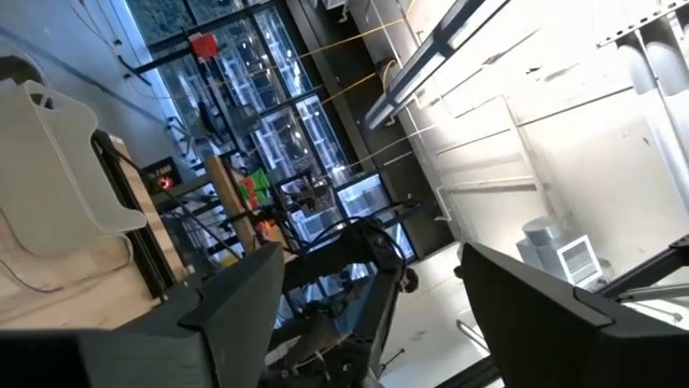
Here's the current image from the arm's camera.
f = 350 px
Camera-to-spot at pixel (593, 235) range? In m, please.

2.60 m

The spot at pixel (621, 166) and the spot at pixel (452, 240): which of them is farther from the lens?

the spot at pixel (452, 240)

What's the spatial distance between the spot at pixel (374, 350) and the spot at pixel (593, 235)? In m, please.

2.79 m

Work out how far the spot at pixel (533, 204) is from the spot at pixel (458, 245). In m, please.

1.55 m

The spot at pixel (374, 350) and the spot at pixel (289, 110): which one is nearer to the camera?

the spot at pixel (374, 350)

From this vantage point, how far off is the spot at pixel (458, 245)? In m, please.

4.53 m

Let me check the distance from the spot at pixel (452, 240) to the spot at pixel (289, 110). In m, please.

2.73 m

